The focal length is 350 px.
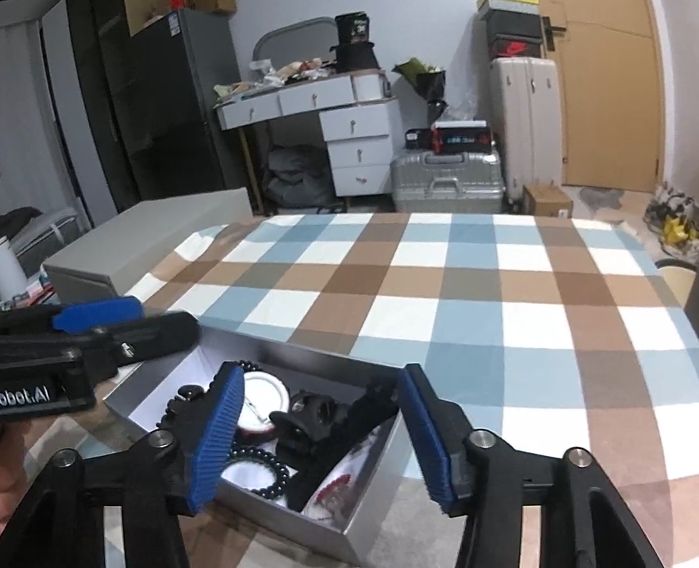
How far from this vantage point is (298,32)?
1663 millimetres

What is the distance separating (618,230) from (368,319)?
400 mm

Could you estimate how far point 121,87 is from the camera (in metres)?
1.73

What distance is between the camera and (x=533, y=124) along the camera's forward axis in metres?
1.25

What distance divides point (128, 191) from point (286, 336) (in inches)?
105.67

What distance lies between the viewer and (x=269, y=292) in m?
0.39

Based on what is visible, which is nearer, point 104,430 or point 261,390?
point 261,390

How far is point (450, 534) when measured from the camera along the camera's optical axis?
0.481 feet

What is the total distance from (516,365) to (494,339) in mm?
35

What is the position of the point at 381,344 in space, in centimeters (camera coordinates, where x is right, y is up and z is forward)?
(2.8, -5.1, 29.2)

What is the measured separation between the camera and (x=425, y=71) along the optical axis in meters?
1.48

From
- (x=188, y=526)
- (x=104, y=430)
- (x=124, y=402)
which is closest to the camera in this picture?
(x=188, y=526)

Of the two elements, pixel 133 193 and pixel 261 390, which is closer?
pixel 261 390

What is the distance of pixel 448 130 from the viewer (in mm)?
1247

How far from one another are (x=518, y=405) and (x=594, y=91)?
2.14 m

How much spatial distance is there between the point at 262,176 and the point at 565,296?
2.01 meters

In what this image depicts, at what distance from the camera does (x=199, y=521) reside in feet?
0.54

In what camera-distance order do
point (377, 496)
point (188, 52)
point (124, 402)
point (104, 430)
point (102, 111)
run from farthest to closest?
point (102, 111), point (188, 52), point (104, 430), point (124, 402), point (377, 496)

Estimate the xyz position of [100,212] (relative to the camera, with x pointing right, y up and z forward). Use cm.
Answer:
(-219.6, 63.4, 245.8)

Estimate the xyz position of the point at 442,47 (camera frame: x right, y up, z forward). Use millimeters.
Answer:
(551, 1319, 1571)

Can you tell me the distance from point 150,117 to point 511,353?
7.808ft

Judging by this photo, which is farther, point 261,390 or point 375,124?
point 375,124

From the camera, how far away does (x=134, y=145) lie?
1.98 m
